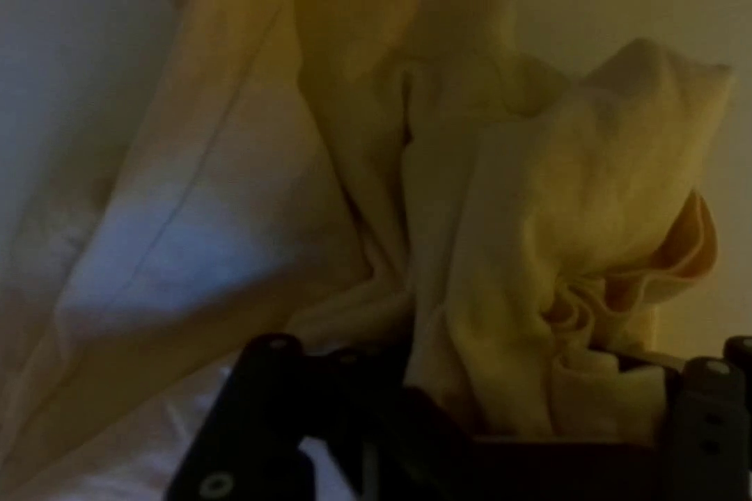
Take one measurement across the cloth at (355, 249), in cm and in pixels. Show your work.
Physical span ≈ 20.4 cm
Edge pixels: (15, 249), (715, 249)
Span in the image = 715 - 15 = 700 px
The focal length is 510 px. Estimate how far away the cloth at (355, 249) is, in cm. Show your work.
Depth = focal length * physical span / span in the image = 510 * 20.4 / 700 = 14.9 cm
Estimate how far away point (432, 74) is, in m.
0.148
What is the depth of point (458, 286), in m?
0.114
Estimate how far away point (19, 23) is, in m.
0.152
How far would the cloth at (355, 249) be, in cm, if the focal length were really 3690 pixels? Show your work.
Depth = focal length * physical span / span in the image = 3690 * 20.4 / 700 = 107.5 cm
